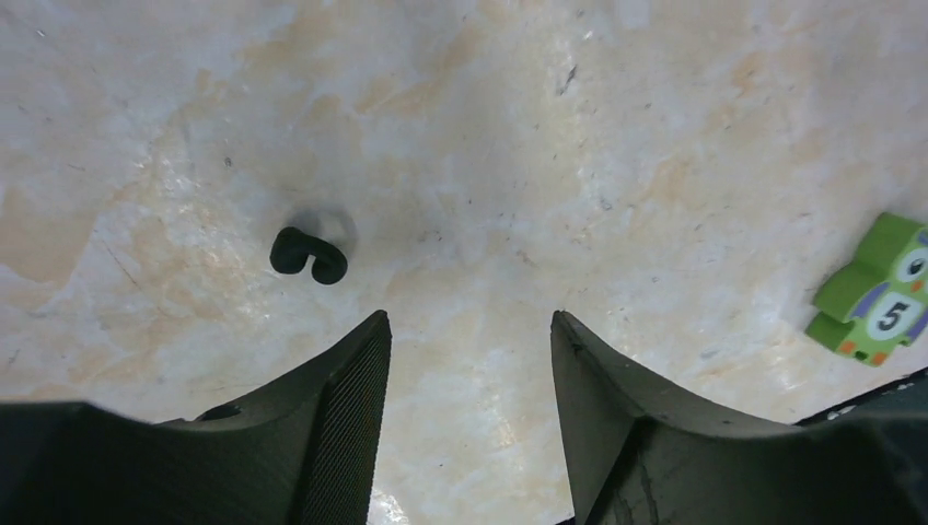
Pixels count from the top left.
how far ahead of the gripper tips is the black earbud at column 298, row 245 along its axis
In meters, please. 0.031 m
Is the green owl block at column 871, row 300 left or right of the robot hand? Right
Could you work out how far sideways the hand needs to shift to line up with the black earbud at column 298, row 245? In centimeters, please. 6.2 cm left
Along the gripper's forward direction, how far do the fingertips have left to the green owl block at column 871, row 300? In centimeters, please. 4.8 cm
